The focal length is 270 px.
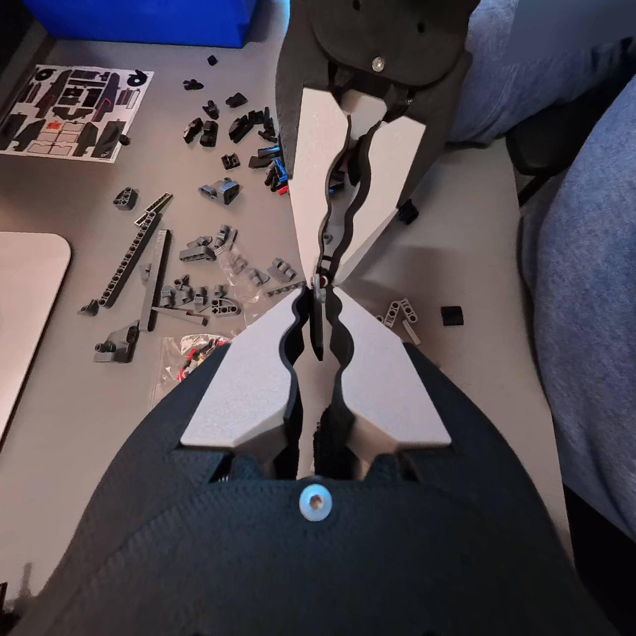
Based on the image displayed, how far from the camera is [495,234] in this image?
257 mm

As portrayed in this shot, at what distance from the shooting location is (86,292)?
0.248 metres

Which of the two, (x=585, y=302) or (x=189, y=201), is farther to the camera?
(x=189, y=201)

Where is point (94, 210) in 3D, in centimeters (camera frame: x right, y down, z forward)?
(-23.1, -11.1, 27.6)

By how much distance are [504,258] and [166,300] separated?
311 millimetres

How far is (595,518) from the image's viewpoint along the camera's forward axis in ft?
0.790

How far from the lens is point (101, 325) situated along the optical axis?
0.238 metres

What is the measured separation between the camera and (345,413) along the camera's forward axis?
0.070m

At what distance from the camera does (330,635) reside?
0.036 metres

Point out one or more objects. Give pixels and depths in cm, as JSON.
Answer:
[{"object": "sticker sheet", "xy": [74, 112], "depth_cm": 32.1}, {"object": "grey table", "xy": [464, 292], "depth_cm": 24.0}]

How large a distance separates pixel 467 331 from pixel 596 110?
11.01 inches

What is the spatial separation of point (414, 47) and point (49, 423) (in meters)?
0.344

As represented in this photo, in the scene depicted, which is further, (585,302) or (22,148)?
(22,148)

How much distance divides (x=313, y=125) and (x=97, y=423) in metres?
0.263

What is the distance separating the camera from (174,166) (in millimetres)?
292

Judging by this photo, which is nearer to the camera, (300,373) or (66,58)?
(300,373)

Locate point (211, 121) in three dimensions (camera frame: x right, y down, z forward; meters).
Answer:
(-0.121, -0.223, 0.303)

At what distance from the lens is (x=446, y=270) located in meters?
0.247
